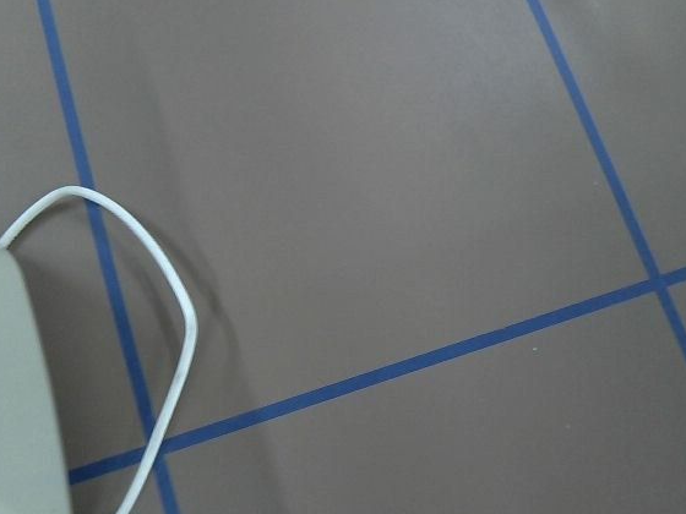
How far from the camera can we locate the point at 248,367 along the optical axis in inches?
16.66

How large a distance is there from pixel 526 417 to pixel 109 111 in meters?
0.404

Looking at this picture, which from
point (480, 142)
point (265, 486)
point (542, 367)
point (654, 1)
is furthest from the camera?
point (654, 1)

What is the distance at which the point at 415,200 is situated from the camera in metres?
0.458

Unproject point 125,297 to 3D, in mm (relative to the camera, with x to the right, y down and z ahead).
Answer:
(-164, 31, 428)

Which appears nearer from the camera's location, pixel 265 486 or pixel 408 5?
pixel 265 486

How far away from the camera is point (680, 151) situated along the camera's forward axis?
1.580ft

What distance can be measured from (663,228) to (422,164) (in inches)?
8.03

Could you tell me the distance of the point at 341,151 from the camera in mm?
462

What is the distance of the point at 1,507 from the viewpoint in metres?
0.297

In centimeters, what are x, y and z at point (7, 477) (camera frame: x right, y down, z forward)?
(-18.4, 12.1, 31.0)

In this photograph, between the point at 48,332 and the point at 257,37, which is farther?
the point at 257,37

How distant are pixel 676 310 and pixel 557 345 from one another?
103 mm

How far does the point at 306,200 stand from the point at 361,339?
0.387 ft

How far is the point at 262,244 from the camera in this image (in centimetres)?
44.2

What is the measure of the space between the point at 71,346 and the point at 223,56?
260 mm

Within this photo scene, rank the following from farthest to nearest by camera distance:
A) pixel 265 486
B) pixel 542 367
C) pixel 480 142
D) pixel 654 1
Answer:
pixel 654 1 > pixel 480 142 > pixel 542 367 > pixel 265 486

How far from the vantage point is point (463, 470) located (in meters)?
0.419

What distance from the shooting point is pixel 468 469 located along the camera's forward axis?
16.50 inches

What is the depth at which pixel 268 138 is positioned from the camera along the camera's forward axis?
18.10 inches

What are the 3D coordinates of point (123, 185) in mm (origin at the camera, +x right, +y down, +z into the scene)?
(-173, -56, 444)

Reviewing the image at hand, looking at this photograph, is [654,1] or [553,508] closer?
[553,508]

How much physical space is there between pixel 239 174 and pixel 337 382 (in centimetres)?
18.0
